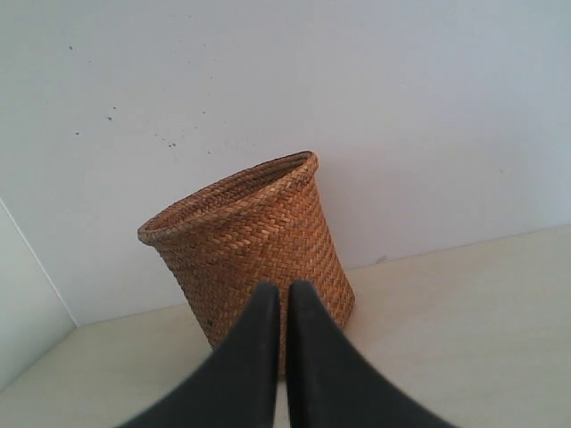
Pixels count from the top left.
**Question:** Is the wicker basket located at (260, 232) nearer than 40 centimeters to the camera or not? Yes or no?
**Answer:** No

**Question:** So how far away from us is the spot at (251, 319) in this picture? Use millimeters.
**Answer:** 93 millimeters

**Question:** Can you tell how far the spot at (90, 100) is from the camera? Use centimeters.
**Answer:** 81.1 centimeters

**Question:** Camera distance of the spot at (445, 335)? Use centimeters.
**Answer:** 52.1 centimeters

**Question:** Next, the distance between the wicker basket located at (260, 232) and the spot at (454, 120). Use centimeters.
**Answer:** 33.8 centimeters

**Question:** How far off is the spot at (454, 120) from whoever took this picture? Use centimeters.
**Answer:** 63.6 centimeters

